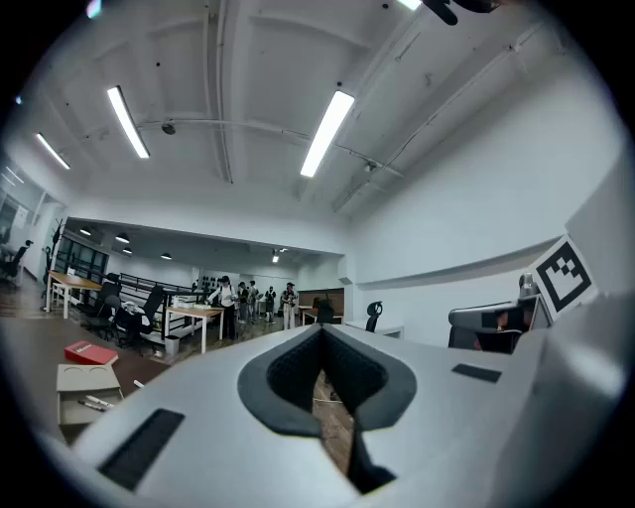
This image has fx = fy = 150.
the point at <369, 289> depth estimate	9.1 feet
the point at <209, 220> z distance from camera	7.7 feet
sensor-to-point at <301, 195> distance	9.5 feet
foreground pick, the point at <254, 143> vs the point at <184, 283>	the point at <254, 143>
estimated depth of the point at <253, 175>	8.6 feet
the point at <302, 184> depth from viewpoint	9.3 feet
